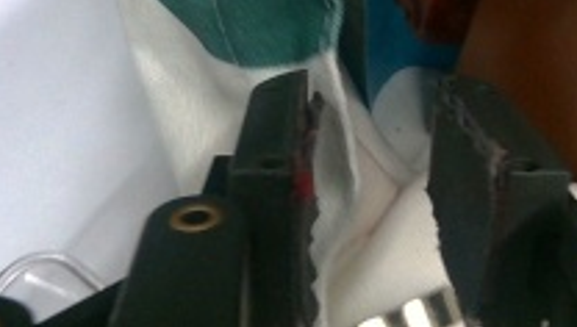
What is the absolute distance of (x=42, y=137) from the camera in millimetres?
227

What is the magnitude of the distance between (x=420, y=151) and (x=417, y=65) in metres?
0.032

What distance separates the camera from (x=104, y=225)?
0.213 m

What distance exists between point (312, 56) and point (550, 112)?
0.084 metres

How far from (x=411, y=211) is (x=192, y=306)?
0.083 m

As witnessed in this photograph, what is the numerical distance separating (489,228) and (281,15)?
0.144 feet

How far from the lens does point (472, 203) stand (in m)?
0.085

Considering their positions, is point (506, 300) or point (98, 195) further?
point (98, 195)

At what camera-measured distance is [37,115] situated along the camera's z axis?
0.230 m

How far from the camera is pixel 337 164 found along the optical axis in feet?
0.284

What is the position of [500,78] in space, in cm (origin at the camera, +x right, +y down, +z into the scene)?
(5.3, -2.1, 14.8)

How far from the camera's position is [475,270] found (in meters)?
0.085

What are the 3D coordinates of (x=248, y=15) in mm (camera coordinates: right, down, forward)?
(-7, -25, 100)

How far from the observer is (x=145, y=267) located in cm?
6.6

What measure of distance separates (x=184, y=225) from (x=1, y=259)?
0.165 m

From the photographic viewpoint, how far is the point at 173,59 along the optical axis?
0.414 ft

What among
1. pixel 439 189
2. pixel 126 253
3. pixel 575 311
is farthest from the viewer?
pixel 126 253

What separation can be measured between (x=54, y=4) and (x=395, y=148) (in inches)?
5.96

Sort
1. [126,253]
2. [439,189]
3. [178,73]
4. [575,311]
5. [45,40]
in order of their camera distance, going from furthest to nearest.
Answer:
[45,40] → [126,253] → [178,73] → [439,189] → [575,311]

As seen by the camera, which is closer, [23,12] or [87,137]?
[87,137]

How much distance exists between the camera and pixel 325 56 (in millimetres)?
84

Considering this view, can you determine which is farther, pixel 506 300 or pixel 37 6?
pixel 37 6

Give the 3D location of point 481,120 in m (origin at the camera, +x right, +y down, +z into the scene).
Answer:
(0.028, -0.006, 0.087)
